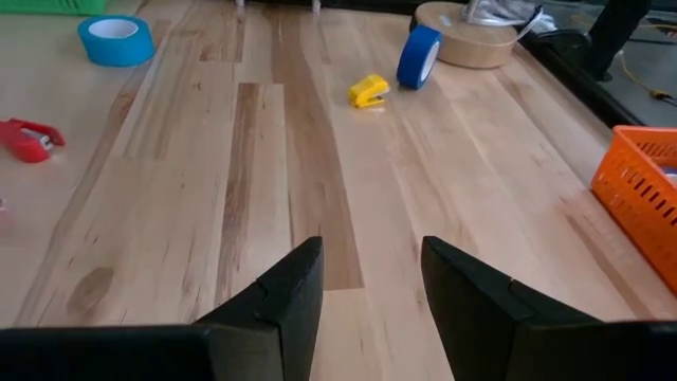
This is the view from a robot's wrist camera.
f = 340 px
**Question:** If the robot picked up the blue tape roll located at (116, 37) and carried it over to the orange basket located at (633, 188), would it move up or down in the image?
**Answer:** Down

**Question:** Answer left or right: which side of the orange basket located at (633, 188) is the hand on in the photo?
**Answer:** Left

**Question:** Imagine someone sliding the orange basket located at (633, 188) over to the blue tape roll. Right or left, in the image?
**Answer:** Left

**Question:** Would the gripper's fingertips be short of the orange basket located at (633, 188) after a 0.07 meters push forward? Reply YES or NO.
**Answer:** YES

